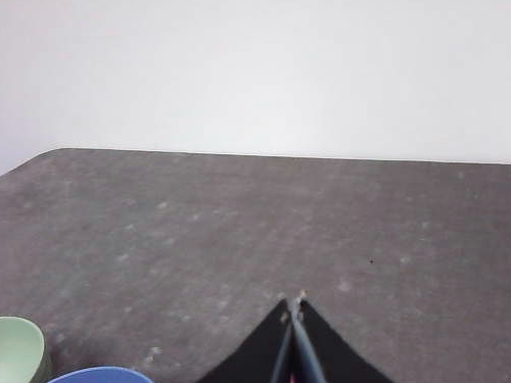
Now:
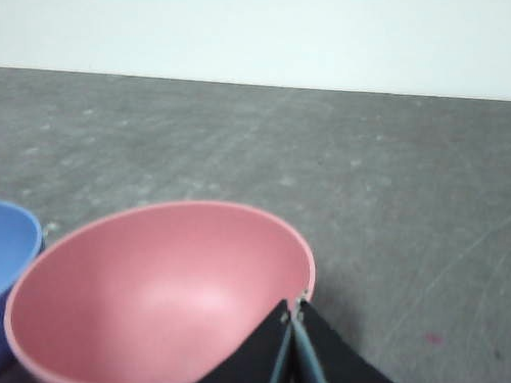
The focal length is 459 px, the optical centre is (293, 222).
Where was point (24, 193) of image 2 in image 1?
[125, 311]
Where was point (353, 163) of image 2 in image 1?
[402, 261]
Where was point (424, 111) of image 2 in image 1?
[466, 186]
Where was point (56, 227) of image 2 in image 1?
[159, 350]
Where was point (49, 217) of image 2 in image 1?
[151, 339]
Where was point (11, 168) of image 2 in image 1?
[110, 280]
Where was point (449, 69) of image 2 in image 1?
[488, 139]
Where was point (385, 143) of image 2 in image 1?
[431, 232]
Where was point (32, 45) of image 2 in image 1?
[103, 130]
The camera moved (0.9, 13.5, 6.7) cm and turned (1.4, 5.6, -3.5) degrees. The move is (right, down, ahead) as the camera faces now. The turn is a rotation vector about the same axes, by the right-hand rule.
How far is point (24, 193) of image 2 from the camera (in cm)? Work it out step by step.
Same point in image 1: (125, 311)
Lens distortion: small
With the camera's turn undone = (125, 311) rotated by (-1.4, -5.6, 3.5) degrees = (65, 314)
Shift in y = 314 − 193 = 121 px
Pixels from centre = 314 − 222 = 92 px
Depth = (focal length × move down − pixels from centre × move ahead) ÷ shift = (459 × 13.5 − 92 × 6.7) ÷ 121 = (6196.5 − 616.4) ÷ 121 = 5580.1 ÷ 121 = 46.1 cm
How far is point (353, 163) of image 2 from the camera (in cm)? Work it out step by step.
Same point in image 1: (402, 261)
Lens distortion: small
With the camera's turn undone = (402, 261) rotated by (-1.4, -5.6, 3.5) degrees = (353, 277)
Shift in y = 277 − 163 = 114 px
Pixels from centre = 277 − 222 = 55 px
Depth = (focal length × move down − pixels from centre × move ahead) ÷ shift = (459 × 13.5 − 55 × 6.7) ÷ 114 = (6196.5 − 368.5) ÷ 114 = 5828 ÷ 114 = 51.1 cm
